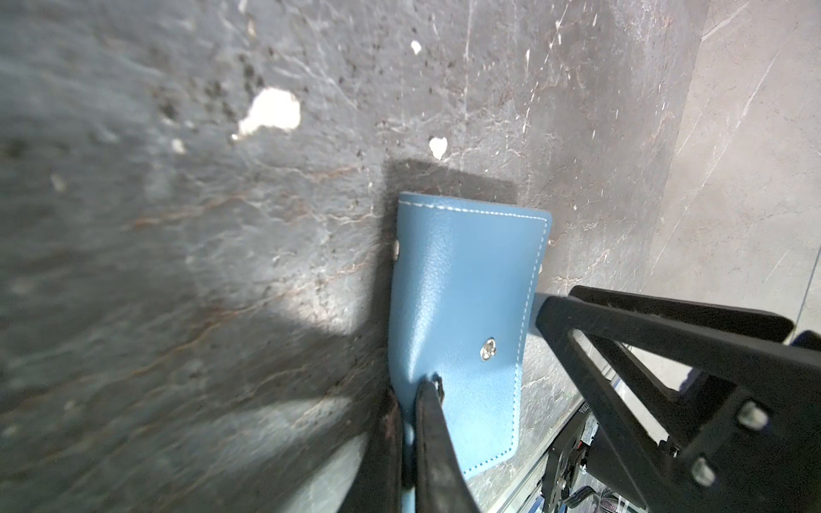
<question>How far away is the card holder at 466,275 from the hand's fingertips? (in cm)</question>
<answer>4.6 cm</answer>
